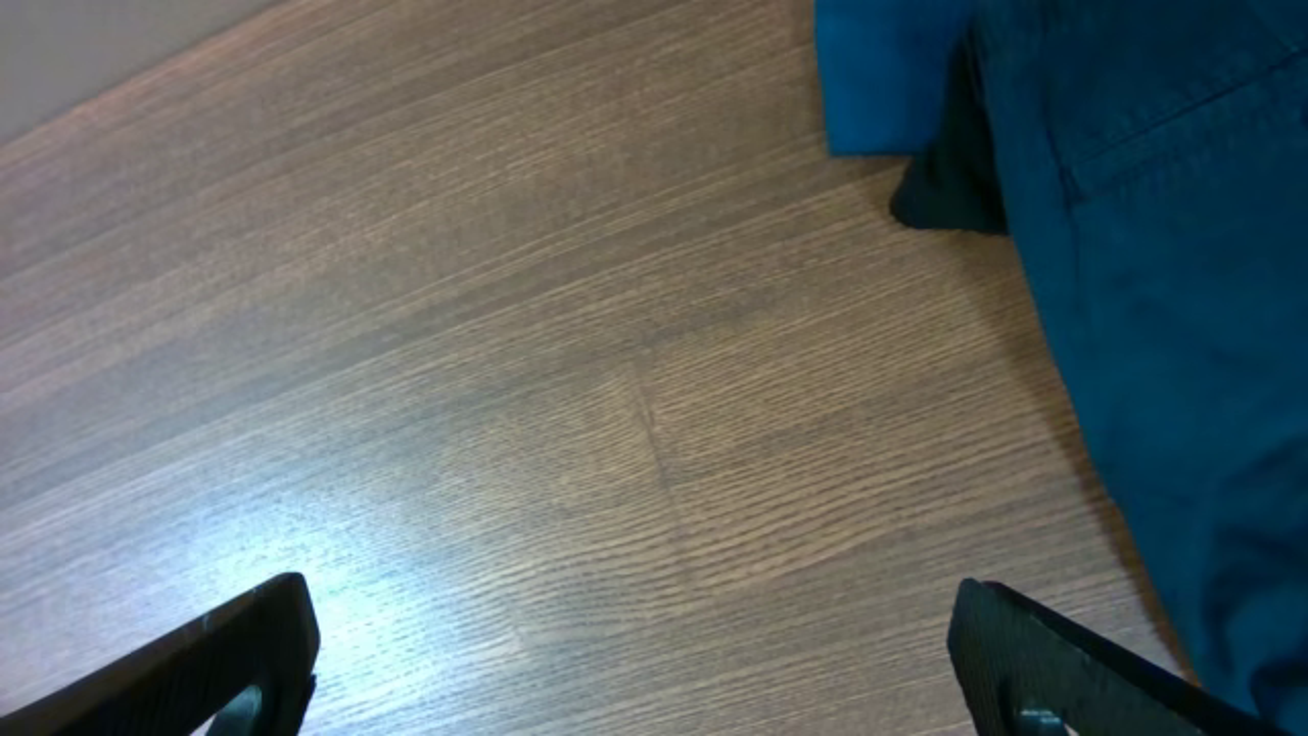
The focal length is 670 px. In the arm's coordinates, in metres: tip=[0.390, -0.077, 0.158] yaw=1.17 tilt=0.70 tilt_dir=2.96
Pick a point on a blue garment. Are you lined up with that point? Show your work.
Blue garment: pixel (888, 39)
Going straight down, the gripper lands at: (728, 566)
Error right in the picture ≈ 0.074 m
Error up in the picture ≈ 0.214 m
Picture right, in the arm's axes = (cos(yaw), sin(yaw)) = (cos(1.17), sin(1.17)) = (0.390, 0.921)
Picture up, in the arm's axes = (-sin(yaw), cos(yaw)) = (-0.921, 0.390)
Move = error right × picture right + error up × picture up = 0.074 × (0.390, 0.921) + 0.214 × (-0.921, 0.390) = (-0.168, 0.152) m
Goal = tip + move = (0.390, -0.077) + (-0.168, 0.152) = (0.222, 0.075) m
Length of the move = √((-0.168)² + 0.152²) = 0.227 m
Lined up (within 0.02 m)? 0.227 ≥ 0.02, so no
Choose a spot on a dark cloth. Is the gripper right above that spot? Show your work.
Dark cloth: pixel (1147, 90)
Going straight down, the gripper lands at: (728, 566)
Error right in the picture ≈ 0.150 m
Error up in the picture ≈ 0.157 m
Picture right, in the arm's axes = (cos(yaw), sin(yaw)) = (cos(1.17), sin(1.17)) = (0.390, 0.921)
Picture up, in the arm's axes = (-sin(yaw), cos(yaw)) = (-0.921, 0.390)
Move = error right × picture right + error up × picture up = 0.150 × (0.390, 0.921) + 0.157 × (-0.921, 0.390) = (-0.086, 0.199) m
Goal = tip + move = (0.390, -0.077) + (-0.086, 0.199) = (0.304, 0.122) m
Length of the move = √((-0.086)² + 0.199²) = 0.217 m
Lined up (within 0.02 m)? 0.217 ≥ 0.02, so no
